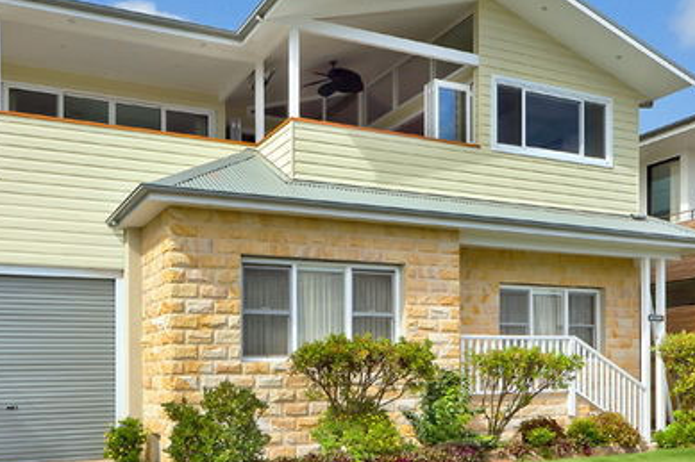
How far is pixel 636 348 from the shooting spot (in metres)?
15.6

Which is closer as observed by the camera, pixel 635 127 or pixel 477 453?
pixel 477 453

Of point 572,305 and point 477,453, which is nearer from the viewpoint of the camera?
point 477,453

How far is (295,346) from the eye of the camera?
460 inches

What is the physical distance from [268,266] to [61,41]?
5.72m

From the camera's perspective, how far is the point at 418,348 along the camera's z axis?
1124 centimetres

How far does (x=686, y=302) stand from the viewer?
18.5 meters

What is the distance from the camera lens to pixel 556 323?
587 inches

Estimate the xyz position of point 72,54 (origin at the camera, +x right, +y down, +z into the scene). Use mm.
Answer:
(-4915, -3160, 14280)

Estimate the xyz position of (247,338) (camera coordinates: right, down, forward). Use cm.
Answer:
(-142, 152, 1143)

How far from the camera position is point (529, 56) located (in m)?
15.7

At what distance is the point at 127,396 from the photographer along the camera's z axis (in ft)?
41.3

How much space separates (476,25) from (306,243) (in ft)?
19.9

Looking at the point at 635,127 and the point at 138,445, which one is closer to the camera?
the point at 138,445

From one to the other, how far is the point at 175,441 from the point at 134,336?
277 cm

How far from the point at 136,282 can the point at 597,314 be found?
8.41 meters

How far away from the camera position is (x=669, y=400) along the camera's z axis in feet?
50.6

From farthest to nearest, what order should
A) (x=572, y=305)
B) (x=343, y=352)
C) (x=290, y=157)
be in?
(x=572, y=305) > (x=290, y=157) > (x=343, y=352)

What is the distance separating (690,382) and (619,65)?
6.26 m

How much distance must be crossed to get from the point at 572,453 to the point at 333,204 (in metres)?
5.26

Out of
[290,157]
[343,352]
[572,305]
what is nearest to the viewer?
[343,352]

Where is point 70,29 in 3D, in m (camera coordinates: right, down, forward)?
(-4.57, -3.33, 13.20)

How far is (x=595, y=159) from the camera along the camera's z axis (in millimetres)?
16198
